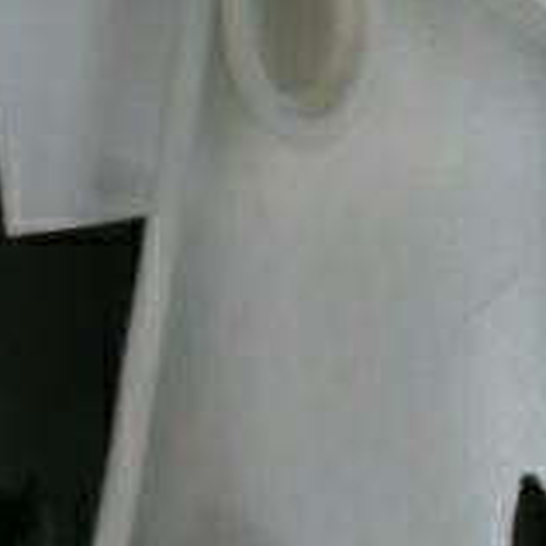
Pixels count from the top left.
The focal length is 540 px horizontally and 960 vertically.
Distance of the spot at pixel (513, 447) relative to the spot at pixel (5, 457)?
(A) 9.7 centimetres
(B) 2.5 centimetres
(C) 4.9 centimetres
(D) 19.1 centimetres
(D)
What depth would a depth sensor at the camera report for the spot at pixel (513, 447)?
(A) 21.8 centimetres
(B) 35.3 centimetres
(A)
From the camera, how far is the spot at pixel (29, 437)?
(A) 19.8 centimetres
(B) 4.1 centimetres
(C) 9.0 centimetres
(A)
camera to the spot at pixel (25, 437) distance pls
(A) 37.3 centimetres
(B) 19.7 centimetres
(B)
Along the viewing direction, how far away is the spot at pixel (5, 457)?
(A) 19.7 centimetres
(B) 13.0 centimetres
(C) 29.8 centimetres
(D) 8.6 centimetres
(A)
